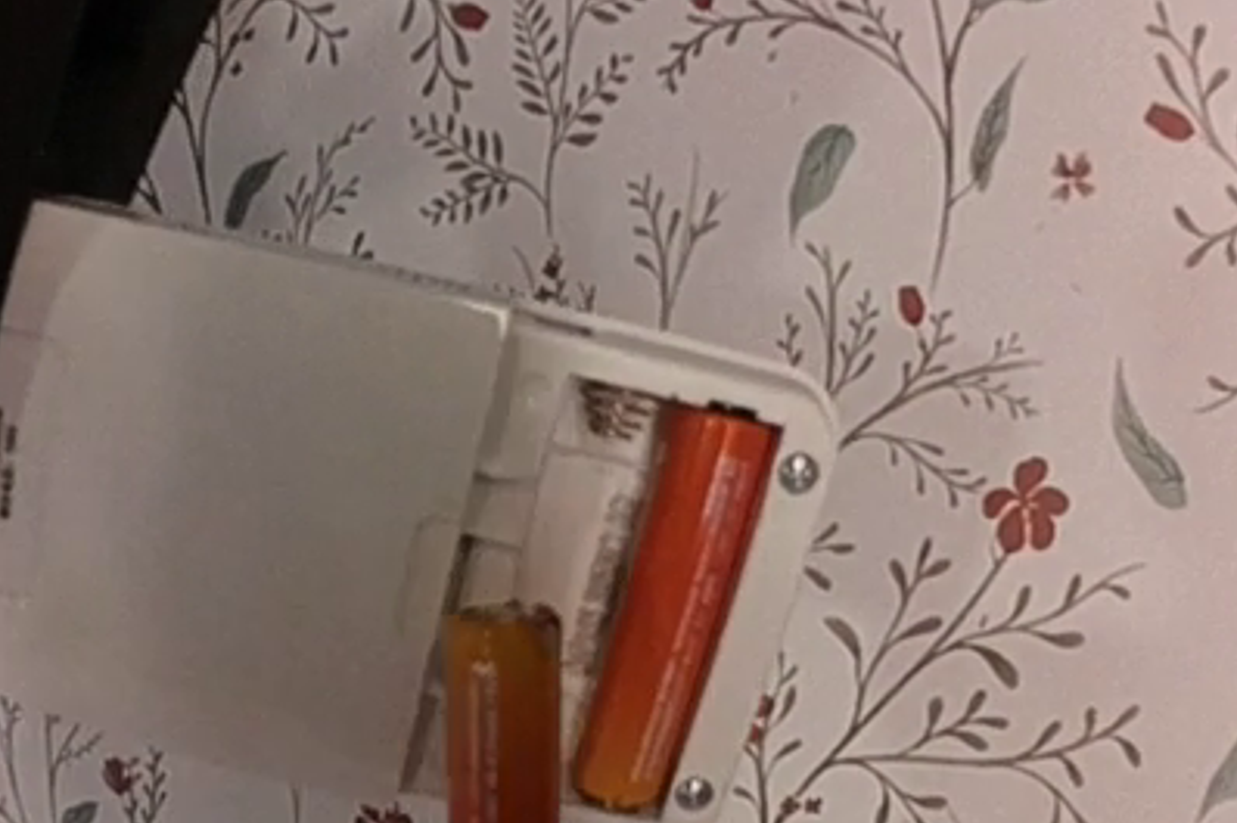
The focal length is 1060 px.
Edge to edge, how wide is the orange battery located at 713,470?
1.0 cm

